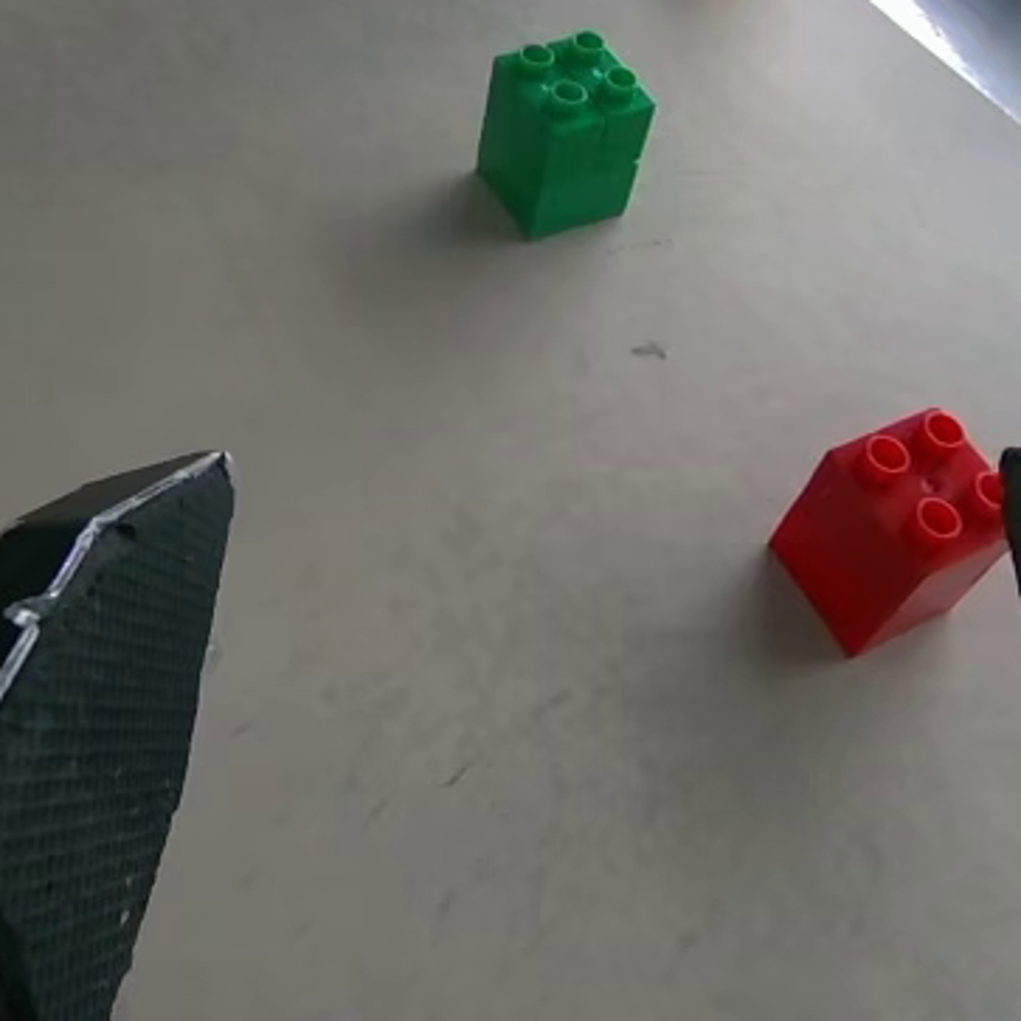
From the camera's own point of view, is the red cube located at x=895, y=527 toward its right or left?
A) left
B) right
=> B)
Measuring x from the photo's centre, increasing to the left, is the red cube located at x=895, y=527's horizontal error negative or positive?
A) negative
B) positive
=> A)
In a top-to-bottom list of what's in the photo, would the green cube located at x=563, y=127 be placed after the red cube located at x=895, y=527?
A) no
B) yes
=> A)
